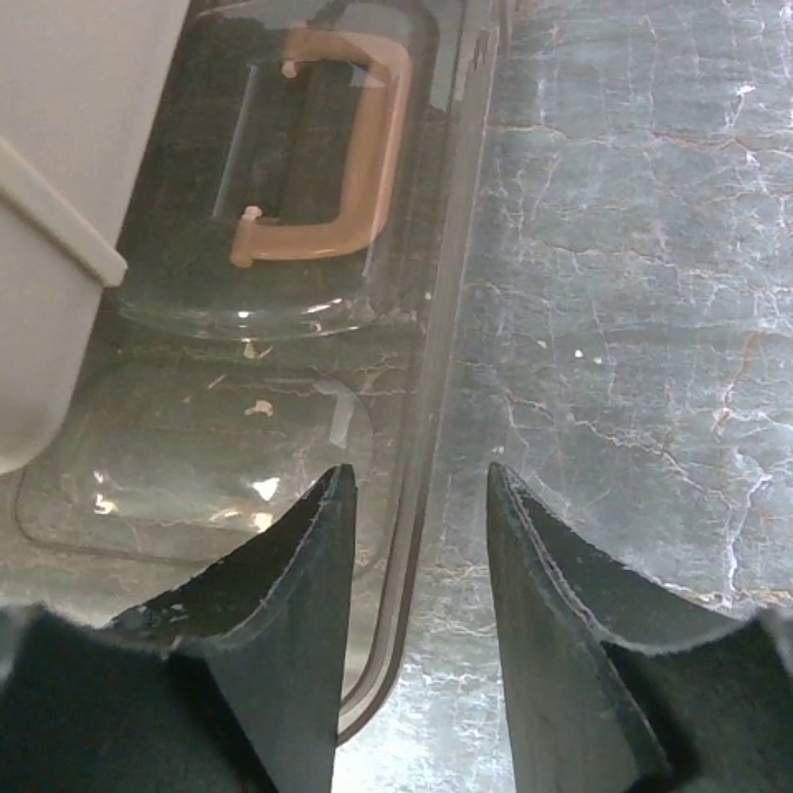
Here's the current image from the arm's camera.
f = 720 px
- the handle seen at (268, 240) lateral displacement: 0.063 m to the left
- fingertip plane to the handle seen at (268, 240): 0.150 m
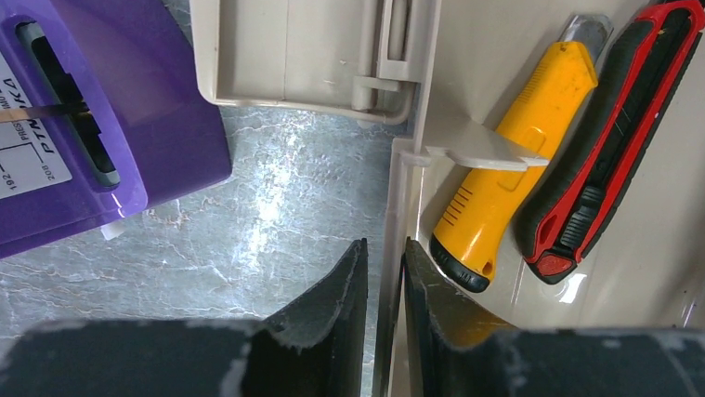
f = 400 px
- the toolbox seen at (421, 46) lateral displacement: 0.011 m to the right
- fingertip plane to the purple block seen at (120, 45): 0.055 m
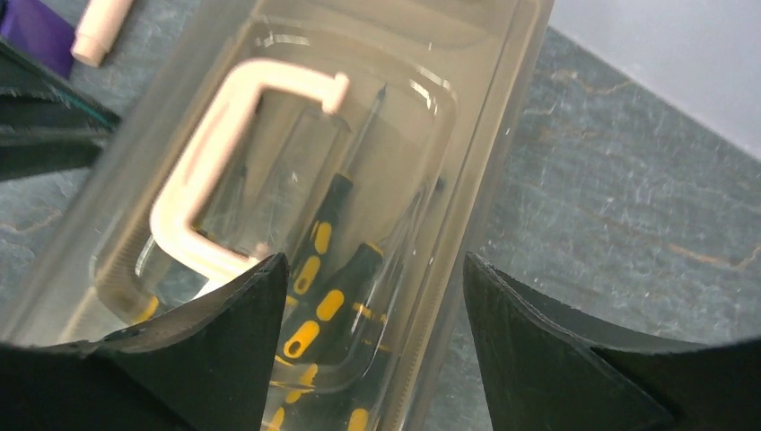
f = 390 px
- the handle seen at (260, 74) lateral displacement: 0.060 m to the left
- fingertip plane to the handle seen at (260, 74): 0.103 m
